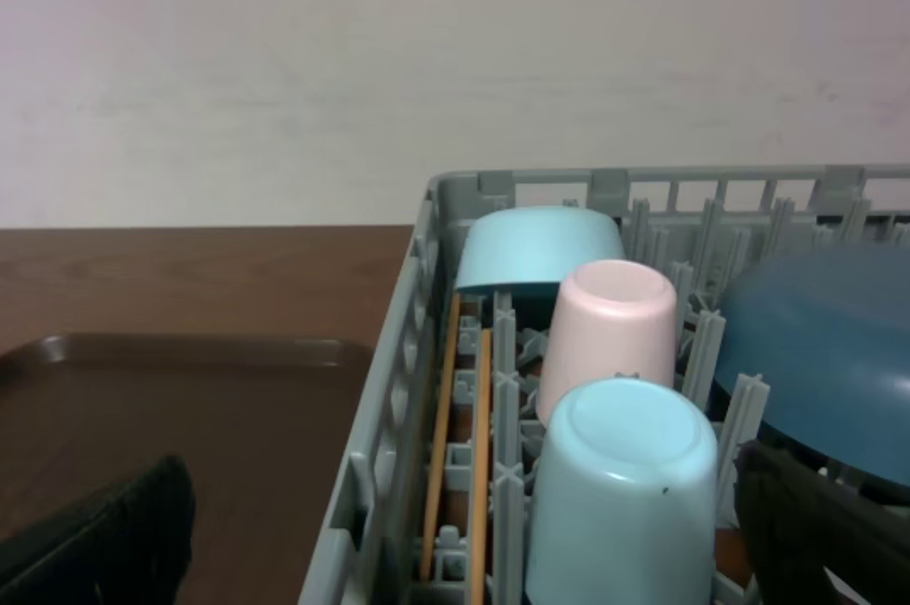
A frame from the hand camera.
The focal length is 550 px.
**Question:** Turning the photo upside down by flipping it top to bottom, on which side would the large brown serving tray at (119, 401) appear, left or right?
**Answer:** left

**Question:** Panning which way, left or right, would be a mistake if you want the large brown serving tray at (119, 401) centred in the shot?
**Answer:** right

